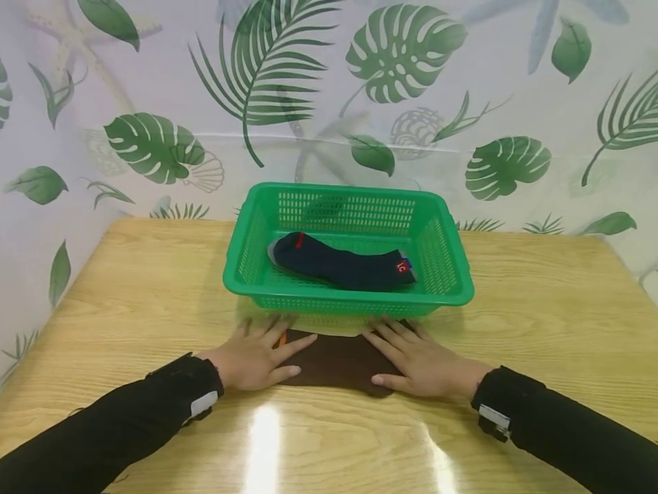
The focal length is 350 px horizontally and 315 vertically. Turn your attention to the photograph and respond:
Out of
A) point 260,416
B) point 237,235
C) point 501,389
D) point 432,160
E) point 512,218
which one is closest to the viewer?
point 501,389

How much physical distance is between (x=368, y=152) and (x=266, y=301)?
31.3cm

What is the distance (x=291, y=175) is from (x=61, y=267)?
39.4 centimetres

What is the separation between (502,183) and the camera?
64.2 cm

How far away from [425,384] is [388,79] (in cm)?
45.3

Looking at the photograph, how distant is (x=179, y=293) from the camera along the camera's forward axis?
58.5 centimetres

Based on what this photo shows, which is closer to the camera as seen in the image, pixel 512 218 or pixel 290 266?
pixel 290 266

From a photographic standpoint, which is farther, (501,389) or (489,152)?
(489,152)

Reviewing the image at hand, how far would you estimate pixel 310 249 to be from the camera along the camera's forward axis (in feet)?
2.067

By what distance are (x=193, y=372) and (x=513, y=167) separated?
0.600m

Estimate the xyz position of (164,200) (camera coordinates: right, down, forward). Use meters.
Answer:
(-0.312, -0.097, 0.675)

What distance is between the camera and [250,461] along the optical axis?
410 mm

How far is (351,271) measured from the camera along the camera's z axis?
0.612 metres

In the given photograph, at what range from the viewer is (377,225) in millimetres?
694

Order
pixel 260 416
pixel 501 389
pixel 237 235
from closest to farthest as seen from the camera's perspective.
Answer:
1. pixel 501 389
2. pixel 260 416
3. pixel 237 235

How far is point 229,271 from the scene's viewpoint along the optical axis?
1.609 feet

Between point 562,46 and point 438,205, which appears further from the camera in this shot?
point 438,205

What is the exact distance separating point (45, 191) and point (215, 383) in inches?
14.83

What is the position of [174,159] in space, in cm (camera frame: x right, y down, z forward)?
(-25.7, -16.1, 59.5)

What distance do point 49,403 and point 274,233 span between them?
0.417 m

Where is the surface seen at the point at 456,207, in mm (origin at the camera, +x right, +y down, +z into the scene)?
(250, -86, 692)

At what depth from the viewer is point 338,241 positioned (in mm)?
677

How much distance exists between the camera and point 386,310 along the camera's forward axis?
549 mm
